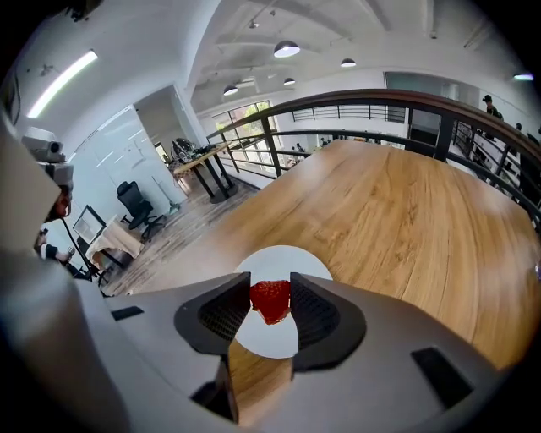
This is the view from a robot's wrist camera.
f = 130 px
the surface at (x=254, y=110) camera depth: 490.9 cm
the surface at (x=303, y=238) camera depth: 21.1 cm
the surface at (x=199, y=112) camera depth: 334.5 cm
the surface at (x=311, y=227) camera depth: 22.2 cm
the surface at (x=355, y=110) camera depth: 334.5 cm
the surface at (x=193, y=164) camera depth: 123.7 cm
